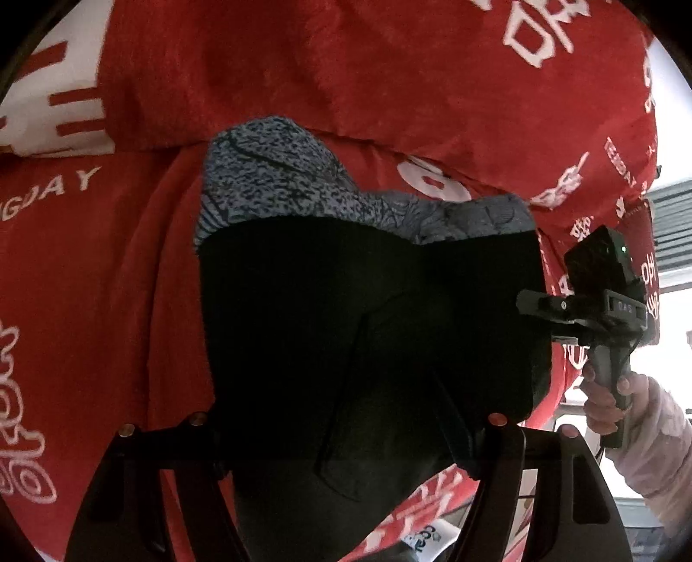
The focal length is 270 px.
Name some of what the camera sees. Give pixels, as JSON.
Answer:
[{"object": "grey patterned band", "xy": [303, 190]}]

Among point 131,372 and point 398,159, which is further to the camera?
point 398,159

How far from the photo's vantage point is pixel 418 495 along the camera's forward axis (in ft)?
0.752

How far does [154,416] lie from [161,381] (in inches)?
1.22

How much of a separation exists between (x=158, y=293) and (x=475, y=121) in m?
0.366

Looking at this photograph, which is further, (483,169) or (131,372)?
(483,169)

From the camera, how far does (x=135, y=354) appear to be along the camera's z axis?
0.159m

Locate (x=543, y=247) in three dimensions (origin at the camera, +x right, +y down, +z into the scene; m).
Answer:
(0.489, -0.119, 0.533)

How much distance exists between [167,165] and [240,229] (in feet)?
0.696

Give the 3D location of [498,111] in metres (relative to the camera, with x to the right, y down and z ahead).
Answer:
(0.171, -0.210, 0.216)

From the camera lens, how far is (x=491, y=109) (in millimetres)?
214

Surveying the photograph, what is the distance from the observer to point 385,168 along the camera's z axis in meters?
0.310

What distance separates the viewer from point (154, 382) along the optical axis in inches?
6.40

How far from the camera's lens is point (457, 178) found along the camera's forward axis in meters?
0.366

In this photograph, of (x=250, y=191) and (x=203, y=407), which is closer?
(x=250, y=191)

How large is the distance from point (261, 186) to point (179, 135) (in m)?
0.188

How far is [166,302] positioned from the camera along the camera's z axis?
0.594 ft

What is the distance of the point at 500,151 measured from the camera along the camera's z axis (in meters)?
0.281
